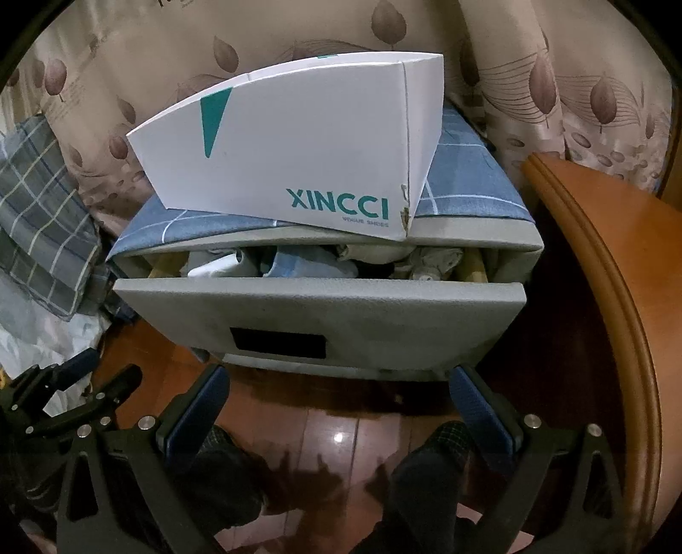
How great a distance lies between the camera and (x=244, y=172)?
173 mm

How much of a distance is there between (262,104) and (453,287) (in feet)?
0.575

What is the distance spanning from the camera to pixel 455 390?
102mm

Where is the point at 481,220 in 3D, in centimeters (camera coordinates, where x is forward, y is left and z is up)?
(18.1, -11.1, 5.4)

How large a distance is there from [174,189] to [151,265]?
154 millimetres

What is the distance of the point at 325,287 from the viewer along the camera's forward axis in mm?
195

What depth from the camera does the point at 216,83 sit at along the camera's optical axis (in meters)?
0.371

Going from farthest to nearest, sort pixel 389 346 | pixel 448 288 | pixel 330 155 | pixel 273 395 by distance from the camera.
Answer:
pixel 273 395 > pixel 389 346 > pixel 448 288 > pixel 330 155

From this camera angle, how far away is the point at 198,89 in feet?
1.250

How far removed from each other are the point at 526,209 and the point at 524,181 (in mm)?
220

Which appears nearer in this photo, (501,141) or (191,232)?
(191,232)

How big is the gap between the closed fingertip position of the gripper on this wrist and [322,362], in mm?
167

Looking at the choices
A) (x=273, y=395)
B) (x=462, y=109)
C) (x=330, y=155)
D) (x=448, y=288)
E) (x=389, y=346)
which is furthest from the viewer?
(x=273, y=395)

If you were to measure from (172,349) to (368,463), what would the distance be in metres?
0.643

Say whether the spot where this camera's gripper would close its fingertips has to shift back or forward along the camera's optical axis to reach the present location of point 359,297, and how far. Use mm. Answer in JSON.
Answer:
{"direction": "forward", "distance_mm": 58}

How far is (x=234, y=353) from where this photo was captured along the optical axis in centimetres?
32.6

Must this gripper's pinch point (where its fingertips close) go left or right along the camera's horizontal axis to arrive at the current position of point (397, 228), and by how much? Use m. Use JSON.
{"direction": "right", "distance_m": 0.035}

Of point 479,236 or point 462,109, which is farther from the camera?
point 462,109

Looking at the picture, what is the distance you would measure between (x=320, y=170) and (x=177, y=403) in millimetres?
142

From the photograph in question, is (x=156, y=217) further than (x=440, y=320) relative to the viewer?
Yes

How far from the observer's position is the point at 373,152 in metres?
0.126

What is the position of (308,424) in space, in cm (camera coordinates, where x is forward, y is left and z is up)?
(52.5, 6.9, -29.7)

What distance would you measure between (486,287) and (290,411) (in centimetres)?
51.5

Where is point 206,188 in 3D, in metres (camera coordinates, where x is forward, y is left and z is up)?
(0.206, 0.122, 0.092)

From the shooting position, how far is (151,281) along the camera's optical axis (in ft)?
0.764

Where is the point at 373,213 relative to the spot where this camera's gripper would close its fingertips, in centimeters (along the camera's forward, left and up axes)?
(3.2, -2.0, 8.4)

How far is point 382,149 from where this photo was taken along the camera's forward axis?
12.2 centimetres
